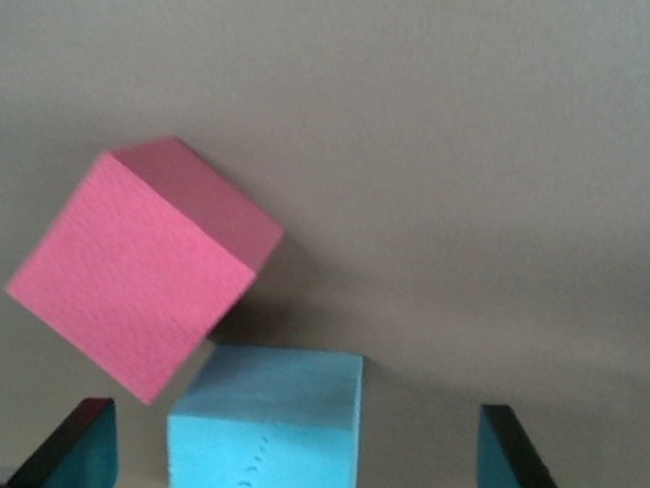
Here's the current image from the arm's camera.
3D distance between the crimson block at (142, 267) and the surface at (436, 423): 6 inches
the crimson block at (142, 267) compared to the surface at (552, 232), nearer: The crimson block at (142, 267)
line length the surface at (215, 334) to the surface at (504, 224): 5 inches
